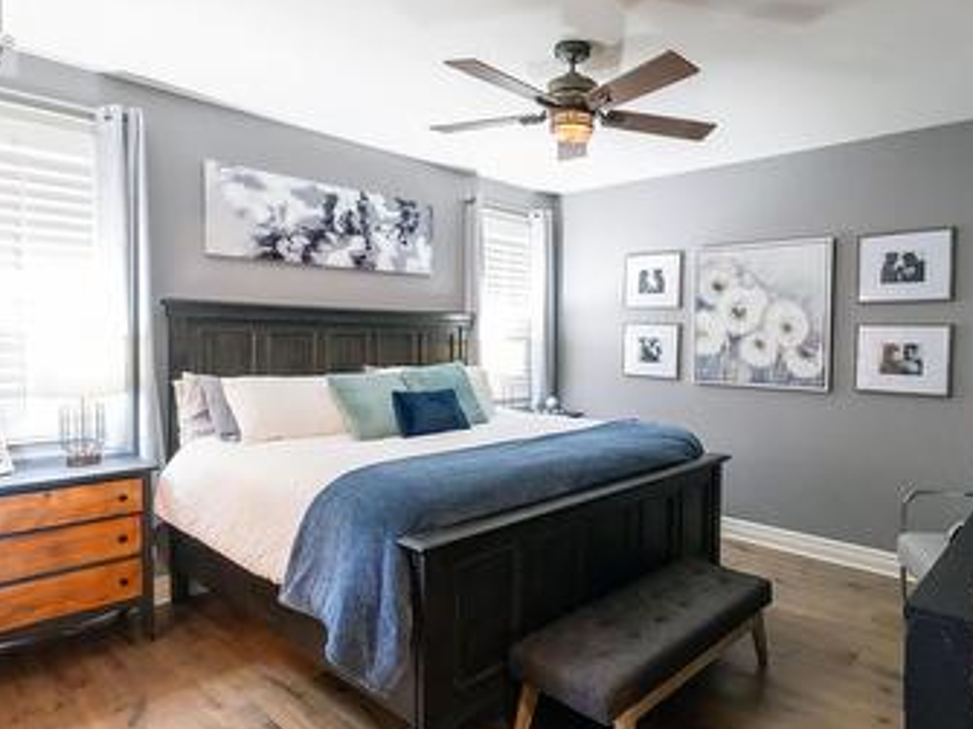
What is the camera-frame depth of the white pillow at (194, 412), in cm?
319.9
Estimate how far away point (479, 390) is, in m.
4.133
